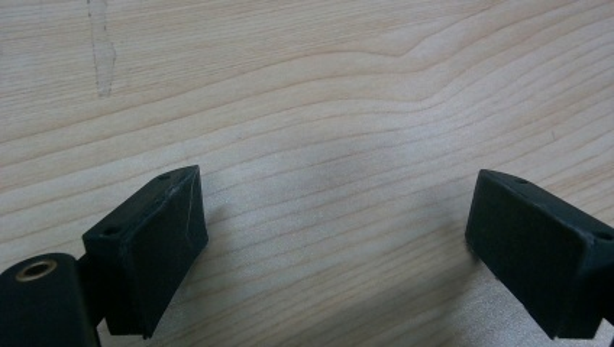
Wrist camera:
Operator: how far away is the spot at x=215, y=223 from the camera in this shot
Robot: The camera depth at the spot at x=215, y=223 is 0.102 m.
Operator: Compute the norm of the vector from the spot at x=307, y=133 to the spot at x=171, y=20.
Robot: Measured in 3D, the distance from the spot at x=307, y=133 to the spot at x=171, y=20 is 0.088 m.
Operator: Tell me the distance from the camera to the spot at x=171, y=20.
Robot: The spot at x=171, y=20 appears at a camera distance of 0.144 m.
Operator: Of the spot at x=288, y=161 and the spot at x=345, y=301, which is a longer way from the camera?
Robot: Between the spot at x=288, y=161 and the spot at x=345, y=301, the greater distance from the camera belongs to the spot at x=288, y=161.
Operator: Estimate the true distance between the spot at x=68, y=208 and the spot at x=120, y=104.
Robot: Between the spot at x=68, y=208 and the spot at x=120, y=104, the distance is 0.044 m.
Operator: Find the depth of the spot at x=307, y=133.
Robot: From where the picture was taken, the spot at x=307, y=133 is about 0.117 m away.
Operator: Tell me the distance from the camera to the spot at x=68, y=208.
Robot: In this image, the depth of the spot at x=68, y=208 is roughly 0.104 m.
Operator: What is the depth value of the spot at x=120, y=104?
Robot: From the look of it, the spot at x=120, y=104 is 0.123 m from the camera.
